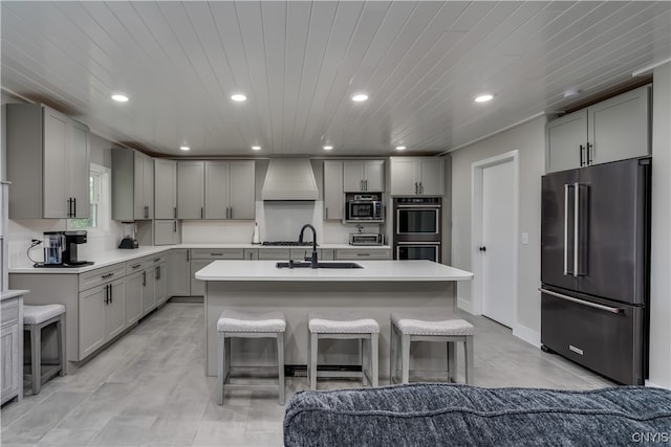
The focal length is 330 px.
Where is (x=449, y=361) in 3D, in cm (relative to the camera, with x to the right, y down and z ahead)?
(96, 117, 282)

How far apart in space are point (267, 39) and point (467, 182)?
12.7ft

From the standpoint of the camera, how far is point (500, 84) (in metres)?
2.71

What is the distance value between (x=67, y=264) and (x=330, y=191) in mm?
3633

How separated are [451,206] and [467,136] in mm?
1349

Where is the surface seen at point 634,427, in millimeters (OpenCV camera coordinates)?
(614, 420, 687)

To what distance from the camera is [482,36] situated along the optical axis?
6.49 ft

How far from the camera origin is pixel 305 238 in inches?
228

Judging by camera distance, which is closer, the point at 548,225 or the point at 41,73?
the point at 41,73

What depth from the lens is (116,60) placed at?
226cm

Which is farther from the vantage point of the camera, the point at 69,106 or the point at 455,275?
the point at 69,106

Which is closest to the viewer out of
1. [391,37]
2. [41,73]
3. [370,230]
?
[391,37]

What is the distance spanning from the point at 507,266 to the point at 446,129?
1892 millimetres

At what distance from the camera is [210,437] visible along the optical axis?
205 cm

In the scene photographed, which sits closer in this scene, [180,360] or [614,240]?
[614,240]

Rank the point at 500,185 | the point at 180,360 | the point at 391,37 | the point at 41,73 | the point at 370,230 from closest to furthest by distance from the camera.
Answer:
the point at 391,37, the point at 41,73, the point at 180,360, the point at 500,185, the point at 370,230

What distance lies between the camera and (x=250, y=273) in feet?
8.71

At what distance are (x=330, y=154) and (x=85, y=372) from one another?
4.21m

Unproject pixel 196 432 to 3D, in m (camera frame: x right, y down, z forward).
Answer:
(-0.87, 1.31, 2.09)

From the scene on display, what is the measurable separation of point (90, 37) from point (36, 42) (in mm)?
384

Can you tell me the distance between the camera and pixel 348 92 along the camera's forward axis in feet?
9.36

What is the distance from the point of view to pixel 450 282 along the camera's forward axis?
2861mm

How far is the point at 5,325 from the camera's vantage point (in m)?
2.29
